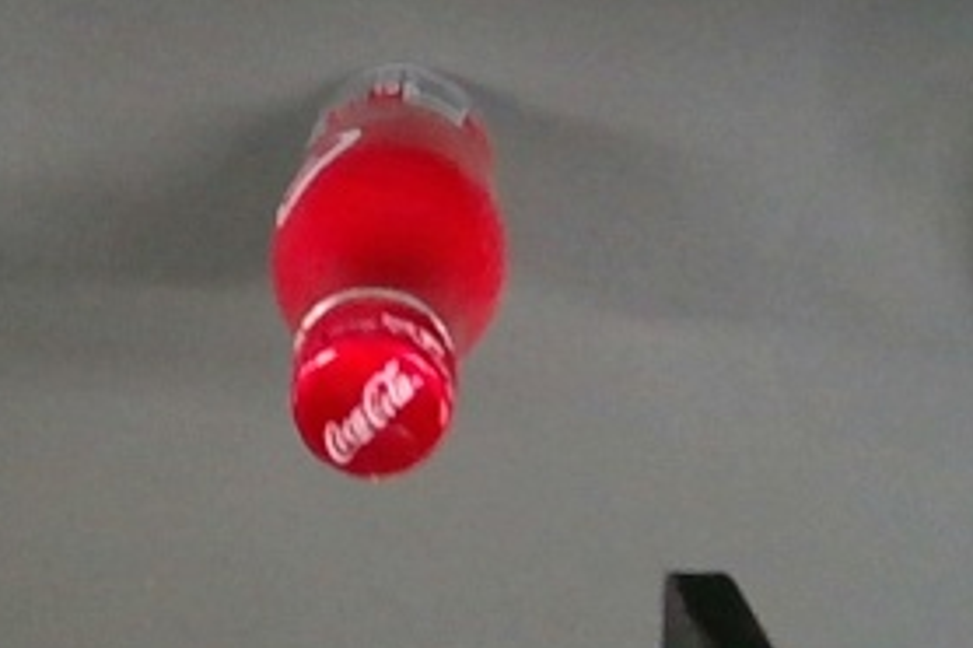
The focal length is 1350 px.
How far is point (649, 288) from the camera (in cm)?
40.2
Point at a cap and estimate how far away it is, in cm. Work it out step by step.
Pixel: (376, 366)
Edges: (372, 292), (372, 474)
Apparent size = 474 - 292 = 182 px
Actual size ≈ 3.0 cm
Distance from the camera = focal length · actual size / apparent size = 1350 · 3.0 / 182 = 22.3 cm
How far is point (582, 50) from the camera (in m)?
0.389
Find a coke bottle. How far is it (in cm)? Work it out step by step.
Pixel: (393, 232)
Edges: (274, 271), (505, 271)
Apparent size = 505 - 274 = 231 px
Actual size ≈ 4.9 cm
Distance from the camera = focal length · actual size / apparent size = 1350 · 4.9 / 231 = 28.6 cm
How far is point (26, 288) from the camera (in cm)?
41.1
